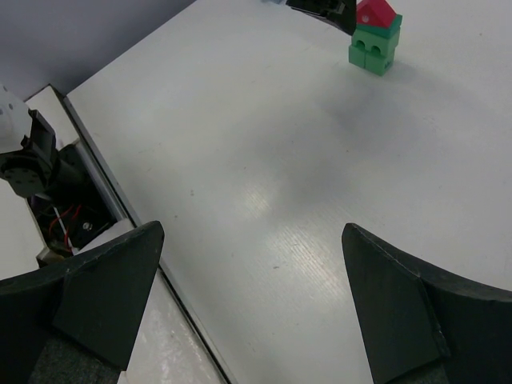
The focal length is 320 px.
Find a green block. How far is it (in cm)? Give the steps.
Pixel: (378, 44)
Edges: (352, 42), (398, 42)
Size in the image = 398 − 352 = 46 px
Real size ≈ 6.2 cm
Distance from the camera = focal length × real size ÷ size in the image = 320 × 6.2 ÷ 46 = 43.1 cm
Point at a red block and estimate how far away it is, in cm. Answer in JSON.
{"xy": [374, 12], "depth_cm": 39.3}
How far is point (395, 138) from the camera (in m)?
0.411
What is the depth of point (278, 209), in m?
0.408
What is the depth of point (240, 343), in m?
0.348
